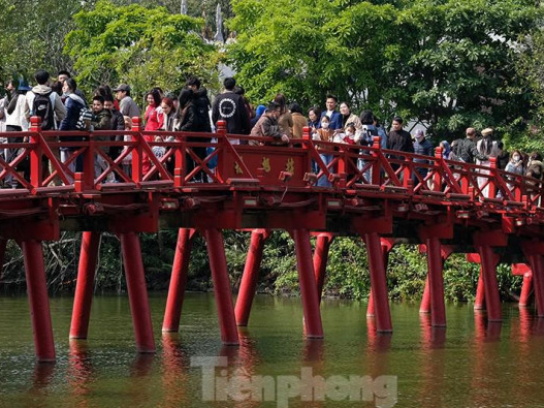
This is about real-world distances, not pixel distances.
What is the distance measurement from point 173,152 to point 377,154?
222 inches

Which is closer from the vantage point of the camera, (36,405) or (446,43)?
(36,405)

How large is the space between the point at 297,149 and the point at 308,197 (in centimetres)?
115

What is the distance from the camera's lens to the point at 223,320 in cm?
2911

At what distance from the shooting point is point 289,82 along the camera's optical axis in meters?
49.2

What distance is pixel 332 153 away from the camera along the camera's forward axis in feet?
96.7

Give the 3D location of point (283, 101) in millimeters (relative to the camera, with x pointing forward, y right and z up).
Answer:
(29279, 221, 1987)

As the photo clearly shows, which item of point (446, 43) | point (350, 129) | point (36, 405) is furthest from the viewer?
point (446, 43)

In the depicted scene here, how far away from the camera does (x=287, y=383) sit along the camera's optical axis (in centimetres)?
2442

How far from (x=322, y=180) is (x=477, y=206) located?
207 inches

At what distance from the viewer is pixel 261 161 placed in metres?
28.3

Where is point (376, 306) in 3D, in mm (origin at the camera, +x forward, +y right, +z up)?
(32410, 2246, -2202)

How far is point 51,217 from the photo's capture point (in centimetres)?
2473

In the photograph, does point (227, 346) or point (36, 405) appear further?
point (227, 346)

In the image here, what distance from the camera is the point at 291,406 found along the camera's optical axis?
22204mm

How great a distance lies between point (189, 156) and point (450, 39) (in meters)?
22.9

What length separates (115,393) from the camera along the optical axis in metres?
23.0

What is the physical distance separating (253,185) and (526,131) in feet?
69.5

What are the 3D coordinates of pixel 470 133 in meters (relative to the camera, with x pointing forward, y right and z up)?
(36.06, 4.75, 1.68)

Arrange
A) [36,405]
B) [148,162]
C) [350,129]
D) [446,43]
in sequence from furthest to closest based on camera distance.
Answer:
1. [446,43]
2. [350,129]
3. [148,162]
4. [36,405]

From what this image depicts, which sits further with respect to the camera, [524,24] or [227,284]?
[524,24]

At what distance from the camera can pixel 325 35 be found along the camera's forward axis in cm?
4872

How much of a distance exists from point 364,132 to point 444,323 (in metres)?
5.32
